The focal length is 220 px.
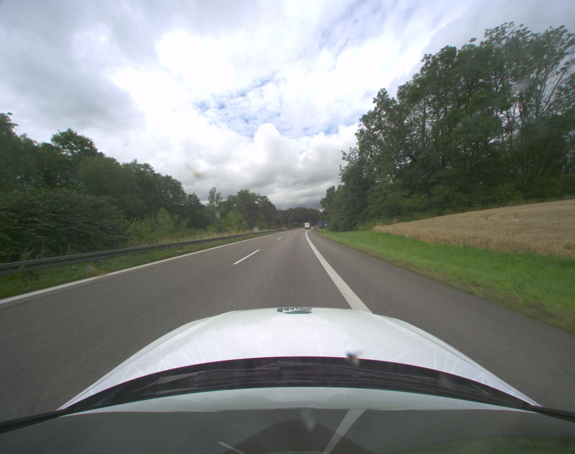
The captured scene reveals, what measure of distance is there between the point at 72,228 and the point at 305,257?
33.4ft

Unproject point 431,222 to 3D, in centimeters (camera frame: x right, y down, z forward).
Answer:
(1343, -32, 2066)

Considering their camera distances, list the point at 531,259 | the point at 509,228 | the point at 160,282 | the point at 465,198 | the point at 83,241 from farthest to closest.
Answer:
the point at 465,198
the point at 509,228
the point at 83,241
the point at 531,259
the point at 160,282

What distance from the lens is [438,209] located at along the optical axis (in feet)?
89.3

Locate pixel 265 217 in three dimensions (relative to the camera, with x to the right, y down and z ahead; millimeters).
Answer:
(-8829, -2896, 72758)

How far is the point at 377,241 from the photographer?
51.3ft

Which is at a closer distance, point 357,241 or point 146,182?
point 357,241

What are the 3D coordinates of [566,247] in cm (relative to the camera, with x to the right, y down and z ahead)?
(907, 71, 711)

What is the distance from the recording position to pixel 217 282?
6038 mm

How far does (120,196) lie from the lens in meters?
27.5

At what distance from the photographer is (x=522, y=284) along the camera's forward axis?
15.4 feet

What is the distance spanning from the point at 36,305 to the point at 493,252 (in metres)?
14.1

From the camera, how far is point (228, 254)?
41.5ft

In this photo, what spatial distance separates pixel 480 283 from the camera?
16.8ft

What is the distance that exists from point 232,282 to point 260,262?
3305 mm

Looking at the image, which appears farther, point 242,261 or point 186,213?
point 186,213

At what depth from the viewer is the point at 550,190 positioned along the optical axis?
106 feet

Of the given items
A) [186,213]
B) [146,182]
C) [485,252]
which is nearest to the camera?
[485,252]

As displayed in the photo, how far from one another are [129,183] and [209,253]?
2388cm

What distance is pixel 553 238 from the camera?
8.18m

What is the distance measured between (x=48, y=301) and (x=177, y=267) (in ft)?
12.8

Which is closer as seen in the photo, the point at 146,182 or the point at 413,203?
the point at 413,203

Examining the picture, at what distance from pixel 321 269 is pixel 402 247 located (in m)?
7.25
